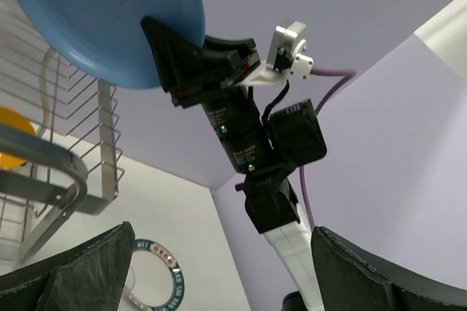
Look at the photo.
<question>Along the approach direction, how far must the gripper still advance to reach the blue plate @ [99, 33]? Report lengths in cm. Format: JSON</question>
<answer>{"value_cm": 28.1}</answer>
<question>From the jaws, how far left or right is the blue plate? Report lengths in cm. Format: JSON Count left as positive.</question>
<answer>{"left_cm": 15.1}</answer>
